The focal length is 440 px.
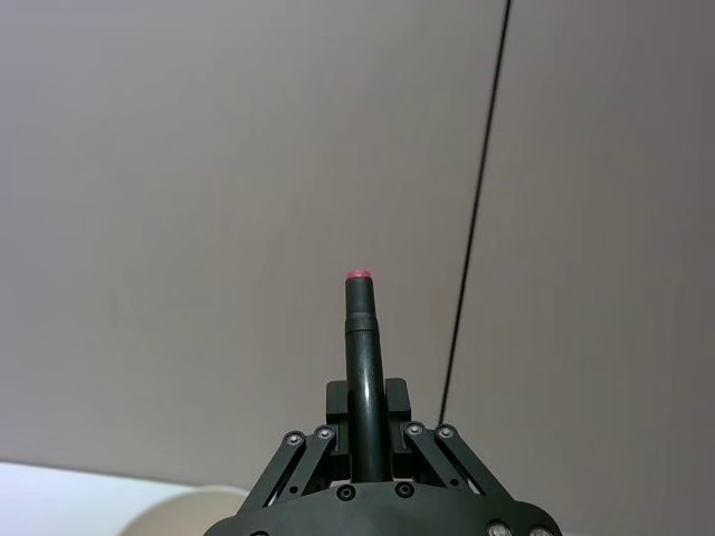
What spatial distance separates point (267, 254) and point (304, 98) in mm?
128

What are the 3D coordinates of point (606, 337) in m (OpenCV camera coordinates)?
(0.207, 0.057, 0.360)

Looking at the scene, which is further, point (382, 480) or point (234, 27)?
point (234, 27)

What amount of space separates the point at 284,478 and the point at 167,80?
331 millimetres

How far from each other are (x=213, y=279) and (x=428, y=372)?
0.656ft

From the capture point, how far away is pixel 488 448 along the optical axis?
0.39 meters

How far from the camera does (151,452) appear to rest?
40.8cm

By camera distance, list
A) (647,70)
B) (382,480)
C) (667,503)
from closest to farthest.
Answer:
(382,480) < (647,70) < (667,503)

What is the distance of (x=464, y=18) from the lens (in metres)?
0.32

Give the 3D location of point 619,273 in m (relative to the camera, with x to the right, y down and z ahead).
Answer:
(0.212, 0.004, 0.350)

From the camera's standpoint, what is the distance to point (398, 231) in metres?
0.36

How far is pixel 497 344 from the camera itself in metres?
0.37

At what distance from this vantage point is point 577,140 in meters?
0.33

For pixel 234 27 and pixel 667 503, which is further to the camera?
pixel 667 503

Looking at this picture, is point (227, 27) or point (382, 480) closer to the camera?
point (382, 480)

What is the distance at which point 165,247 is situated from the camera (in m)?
0.37

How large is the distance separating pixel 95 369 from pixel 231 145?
238 mm

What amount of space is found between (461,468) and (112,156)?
36.2cm

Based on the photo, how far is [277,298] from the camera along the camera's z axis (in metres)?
0.38

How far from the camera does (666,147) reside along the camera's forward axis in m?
0.33

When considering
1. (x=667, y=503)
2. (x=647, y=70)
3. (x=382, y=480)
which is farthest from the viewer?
(x=667, y=503)

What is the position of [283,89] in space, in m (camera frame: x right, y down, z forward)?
(-0.056, -0.140, 0.343)

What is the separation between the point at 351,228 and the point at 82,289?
0.798 feet
